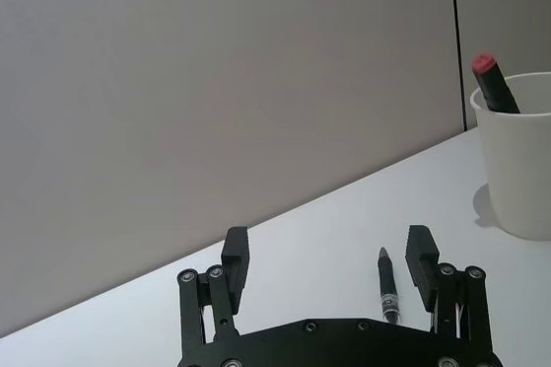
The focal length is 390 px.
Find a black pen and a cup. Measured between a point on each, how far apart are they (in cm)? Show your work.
Black pen: at (386, 275), depth ≈ 29.6 cm
Cup: at (537, 151), depth ≈ 25.8 cm
Offset across the image ≈ 13.3 cm
Depth offset = 29.6 − 25.8 = 3.8 cm
Total distance = √(offset across the image² + depth offset²) = √(13.3² + 3.8²) = 13.8 cm
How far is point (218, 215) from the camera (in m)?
0.41
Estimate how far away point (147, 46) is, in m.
0.33
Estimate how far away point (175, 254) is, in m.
0.40
